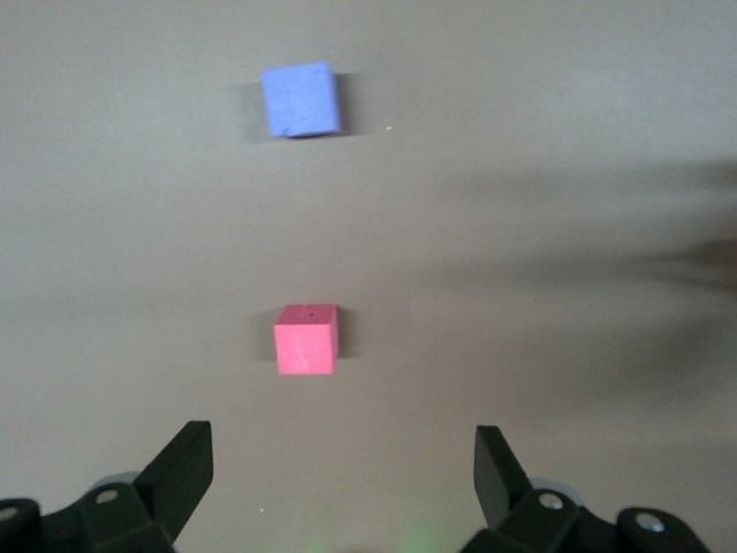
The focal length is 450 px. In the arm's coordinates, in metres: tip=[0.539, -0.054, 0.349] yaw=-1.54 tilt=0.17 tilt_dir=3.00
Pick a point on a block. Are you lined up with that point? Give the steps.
Block: at (301, 92)
Spot straight below the gripper: (371, 257)
Offset right in the picture ~ -0.059 m
Offset up in the picture ~ 0.168 m
Picture right, in the arm's axes = (cos(yaw), sin(yaw)) = (cos(-1.54), sin(-1.54)) = (0.031, -1.000)
Picture up, in the arm's axes = (-sin(yaw), cos(yaw)) = (1.000, 0.031)
Move = offset right * picture right + offset up * picture up = -0.059 * (0.031, -1.000) + 0.168 * (1.000, 0.031) = (0.166, 0.064) m
Goal = tip + move = (0.539, -0.054) + (0.166, 0.064) = (0.705, 0.010) m
Length of the move = sqrt(0.166**2 + 0.064**2) = 0.178 m
Lined up (within 0.02 m)? 0.178 >= 0.02, so no
